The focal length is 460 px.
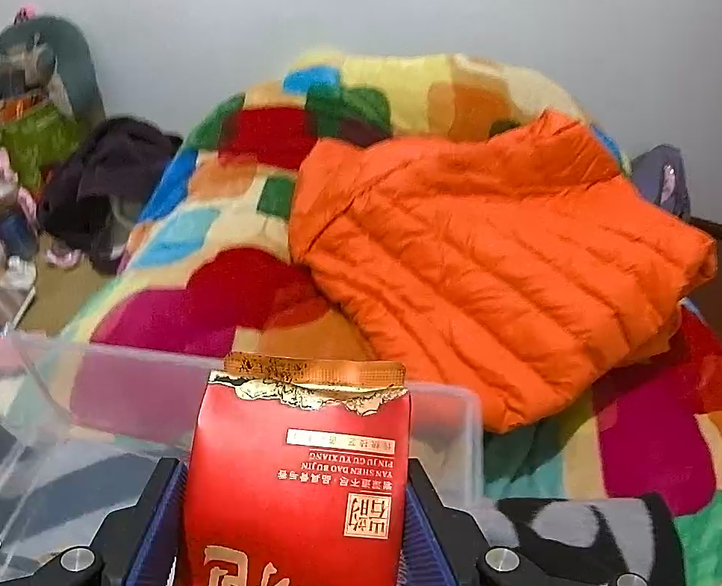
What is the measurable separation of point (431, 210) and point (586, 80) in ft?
4.543

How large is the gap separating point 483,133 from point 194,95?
1280mm

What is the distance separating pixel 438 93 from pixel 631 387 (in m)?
0.536

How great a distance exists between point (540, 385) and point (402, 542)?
0.298 meters

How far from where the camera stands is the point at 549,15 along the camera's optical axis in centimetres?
126.9

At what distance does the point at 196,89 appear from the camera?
5.114ft

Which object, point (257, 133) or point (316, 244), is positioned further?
point (257, 133)

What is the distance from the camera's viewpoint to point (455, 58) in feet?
2.396

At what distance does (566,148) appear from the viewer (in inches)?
19.79

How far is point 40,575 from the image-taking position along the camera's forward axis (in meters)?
0.055

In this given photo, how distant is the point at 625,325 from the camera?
365 millimetres

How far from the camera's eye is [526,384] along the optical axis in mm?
363

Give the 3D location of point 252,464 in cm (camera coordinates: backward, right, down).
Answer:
(-10.4, -2.6, 4.1)

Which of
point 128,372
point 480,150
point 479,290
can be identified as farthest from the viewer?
point 480,150

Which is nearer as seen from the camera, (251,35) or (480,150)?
(480,150)

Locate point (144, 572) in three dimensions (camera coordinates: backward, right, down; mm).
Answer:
(-67, -39, 51)

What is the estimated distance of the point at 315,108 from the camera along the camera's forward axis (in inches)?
28.54

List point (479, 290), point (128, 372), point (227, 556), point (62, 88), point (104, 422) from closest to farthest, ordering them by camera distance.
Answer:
point (227, 556), point (128, 372), point (104, 422), point (479, 290), point (62, 88)

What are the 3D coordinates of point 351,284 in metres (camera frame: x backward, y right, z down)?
(-0.440, -0.009, -0.008)

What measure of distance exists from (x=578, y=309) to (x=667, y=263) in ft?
0.372

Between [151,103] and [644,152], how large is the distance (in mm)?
1931

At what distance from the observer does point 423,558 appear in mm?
84

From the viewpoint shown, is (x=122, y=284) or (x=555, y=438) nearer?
(x=555, y=438)
